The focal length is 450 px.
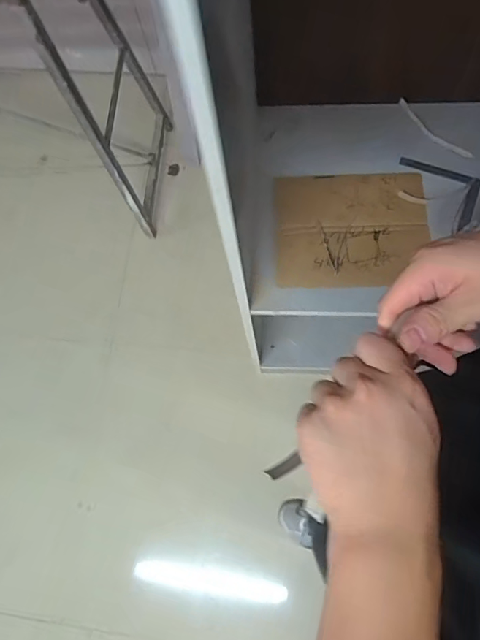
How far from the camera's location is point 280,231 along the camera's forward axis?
0.90 metres

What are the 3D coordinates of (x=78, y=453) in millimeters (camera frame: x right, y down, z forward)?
(-518, 427, 1480)

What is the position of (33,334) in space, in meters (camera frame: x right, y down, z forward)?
(-0.703, 0.047, 1.560)

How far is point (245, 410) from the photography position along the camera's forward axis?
1.55 m

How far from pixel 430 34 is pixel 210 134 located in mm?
882

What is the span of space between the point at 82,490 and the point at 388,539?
1395 mm

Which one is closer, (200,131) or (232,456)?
(200,131)

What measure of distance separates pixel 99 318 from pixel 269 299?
2.956 feet

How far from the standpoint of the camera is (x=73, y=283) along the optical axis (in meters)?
1.65

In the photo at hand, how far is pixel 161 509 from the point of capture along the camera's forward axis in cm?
145.6

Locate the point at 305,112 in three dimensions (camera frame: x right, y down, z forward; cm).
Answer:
(14.7, -46.9, 99.2)

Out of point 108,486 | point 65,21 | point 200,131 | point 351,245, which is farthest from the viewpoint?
point 65,21

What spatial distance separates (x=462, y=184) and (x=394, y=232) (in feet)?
0.63

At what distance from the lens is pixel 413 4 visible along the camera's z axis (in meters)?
0.91

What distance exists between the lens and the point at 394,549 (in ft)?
0.77

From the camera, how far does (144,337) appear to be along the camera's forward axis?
5.112 feet

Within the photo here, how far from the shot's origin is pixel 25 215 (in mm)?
1784

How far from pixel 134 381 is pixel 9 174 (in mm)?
1040

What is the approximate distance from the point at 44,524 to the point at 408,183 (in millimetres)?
1369

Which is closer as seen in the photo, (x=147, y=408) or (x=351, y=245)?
(x=351, y=245)

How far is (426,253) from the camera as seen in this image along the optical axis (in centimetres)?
30.1

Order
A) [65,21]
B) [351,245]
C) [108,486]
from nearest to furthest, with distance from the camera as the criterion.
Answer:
[351,245] → [108,486] → [65,21]
